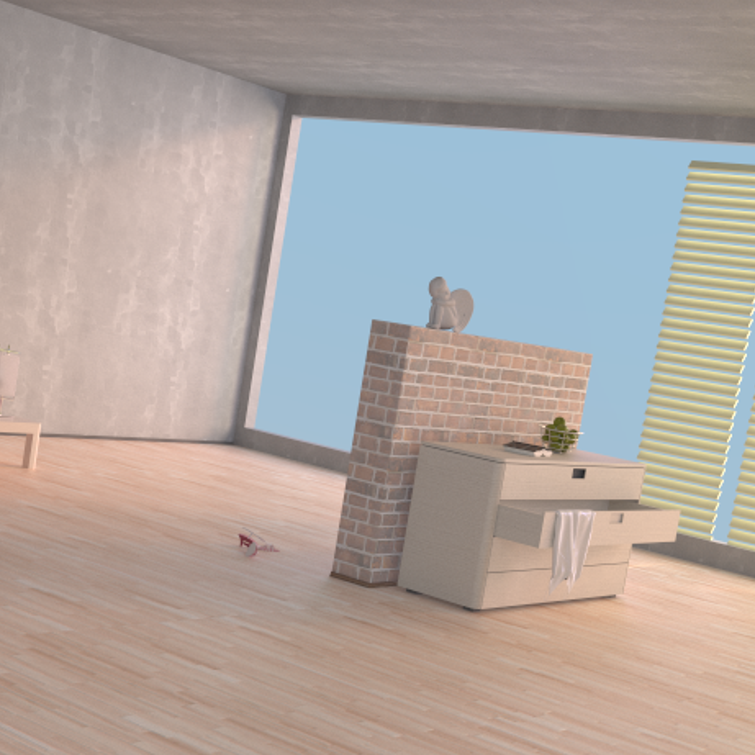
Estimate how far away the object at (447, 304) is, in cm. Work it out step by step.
Opposite edges: (440, 276), (440, 330)
Real size ≈ 22.3 cm
Size in the image = 330 - 276 = 54 px
Focal length ≈ 1450 px
Depth = focal length · real size / size in the image = 1450 · 22.3 / 54 = 598.8 cm
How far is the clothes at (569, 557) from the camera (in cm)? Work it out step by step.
Opposite edges: (581, 510), (571, 591)
Real size ≈ 32.1 cm
Size in the image = √((581 - 571)² + (591 - 510)²) = 82 px
Depth = focal length · real size / size in the image = 1450 · 32.1 / 82 = 567.6 cm
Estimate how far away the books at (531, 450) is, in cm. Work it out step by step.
Opposite edges: (504, 445), (552, 453)
Real size ≈ 20.2 cm
Size in the image = √((552 - 504)² + (453 - 445)²) = 49 px
Depth = focal length · real size / size in the image = 1450 · 20.2 / 49 = 597.8 cm
